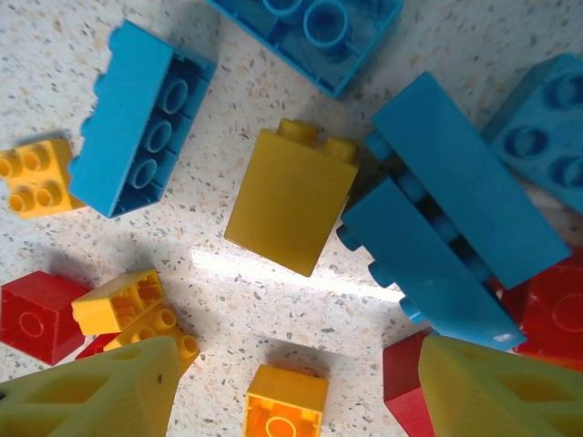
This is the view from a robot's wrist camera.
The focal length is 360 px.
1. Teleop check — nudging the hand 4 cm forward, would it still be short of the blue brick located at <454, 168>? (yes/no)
No.
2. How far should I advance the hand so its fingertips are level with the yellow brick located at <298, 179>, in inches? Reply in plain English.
The forward offset of the yellow brick located at <298, 179> from the gripper's fingertips along the tool axis is 1.3 in.
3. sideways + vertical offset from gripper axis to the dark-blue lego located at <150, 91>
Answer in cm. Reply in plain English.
Aligning the claw with the dark-blue lego located at <150, 91> in the gripper frame takes 4.7 cm to the left and 6.0 cm up.
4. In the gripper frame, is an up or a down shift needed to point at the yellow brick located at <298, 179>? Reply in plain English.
In the tool frame, pointing straight at the yellow brick located at <298, 179> requires the gripper to move up.
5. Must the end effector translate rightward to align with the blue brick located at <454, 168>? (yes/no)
Yes.
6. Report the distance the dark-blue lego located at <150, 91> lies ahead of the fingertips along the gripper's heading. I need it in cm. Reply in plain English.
The dark-blue lego located at <150, 91> lies ahead of the gripper tips, along the gripper axis, by 5.1 cm.
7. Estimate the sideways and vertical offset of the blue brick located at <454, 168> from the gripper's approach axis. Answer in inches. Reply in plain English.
Aligning the claw with the blue brick located at <454, 168> in gripper coordinates takes 1.7 in to the right and 1.7 in up.
